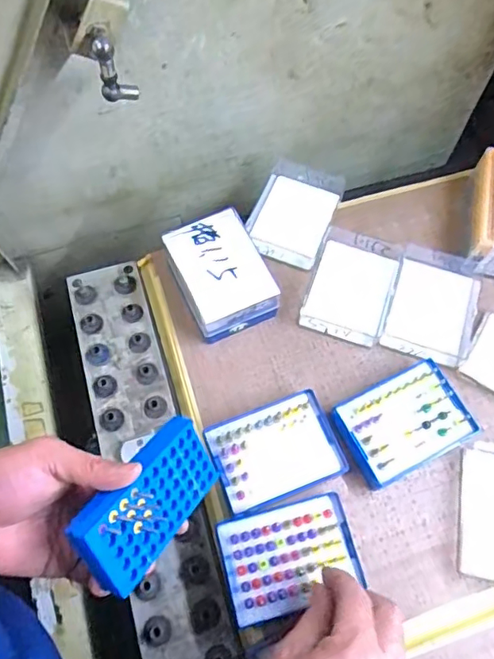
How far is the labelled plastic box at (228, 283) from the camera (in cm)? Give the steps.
Opposite edges: (198, 220), (247, 328)
Actual size ≈ 11.7 cm
Size in pixels = √((247 − 198)² + (328 − 220)²) = 119 px
Focal length ≈ 530 px
Depth = focal length × actual size ÷ size in pixels = 530 × 11.7 ÷ 119 = 52.1 cm
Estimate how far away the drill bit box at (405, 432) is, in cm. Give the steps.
Opposite edges: (351, 455), (459, 396)
Actual size ≈ 10.9 cm
Size in pixels = √((459 − 351)² + (455 − 396)²) = 123 px
Depth = focal length × actual size ÷ size in pixels = 530 × 10.9 ÷ 123 = 47.0 cm
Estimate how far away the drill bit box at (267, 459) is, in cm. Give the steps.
Opposite edges: (219, 474), (332, 430)
Actual size ≈ 10.7 cm
Size in pixels = √((332 − 219)² + (474 − 430)²) = 121 px
Depth = focal length × actual size ÷ size in pixels = 530 × 10.7 ÷ 121 = 46.9 cm
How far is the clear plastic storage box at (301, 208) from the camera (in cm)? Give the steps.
Opposite edges: (311, 169), (273, 259)
Actual size ≈ 10.5 cm
Size in pixels = √((311 − 273)² + (259 − 169)²) = 98 px
Depth = focal length × actual size ÷ size in pixels = 530 × 10.5 ÷ 98 = 56.8 cm
